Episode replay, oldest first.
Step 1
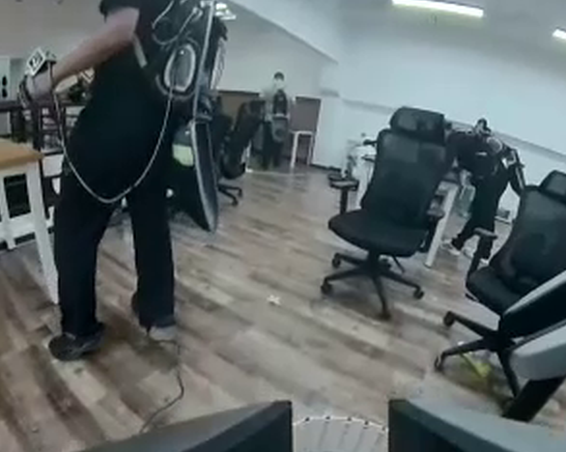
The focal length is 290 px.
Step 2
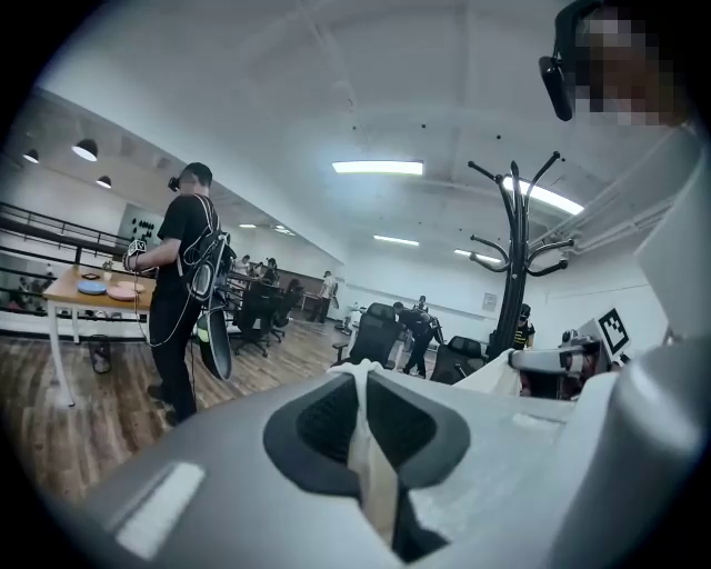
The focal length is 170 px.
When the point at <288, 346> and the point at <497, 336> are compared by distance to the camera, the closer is the point at <497, 336>.
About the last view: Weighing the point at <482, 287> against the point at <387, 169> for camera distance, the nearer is the point at <387, 169>.
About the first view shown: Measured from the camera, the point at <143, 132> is 0.92 metres away.
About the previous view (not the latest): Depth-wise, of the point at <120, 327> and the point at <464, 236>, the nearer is the point at <120, 327>.
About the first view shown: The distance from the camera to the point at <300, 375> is 1.07 metres.
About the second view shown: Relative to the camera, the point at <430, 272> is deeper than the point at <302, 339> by 1.55 metres.
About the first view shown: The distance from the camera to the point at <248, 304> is 1.49 metres.
